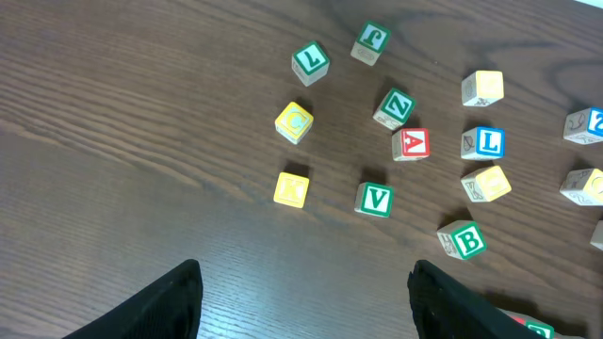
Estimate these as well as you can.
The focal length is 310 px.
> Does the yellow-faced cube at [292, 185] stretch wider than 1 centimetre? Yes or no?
yes
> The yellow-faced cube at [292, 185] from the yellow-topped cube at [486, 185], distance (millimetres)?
Taking depth into account, the yellow-faced cube at [292, 185] and the yellow-topped cube at [486, 185] are 201 millimetres apart.
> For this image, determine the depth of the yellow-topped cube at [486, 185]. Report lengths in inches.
From the lens, the yellow-topped cube at [486, 185] is about 12.4 inches away.
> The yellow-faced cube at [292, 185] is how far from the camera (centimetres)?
Looking through the camera, the yellow-faced cube at [292, 185] is about 30.6 centimetres away.
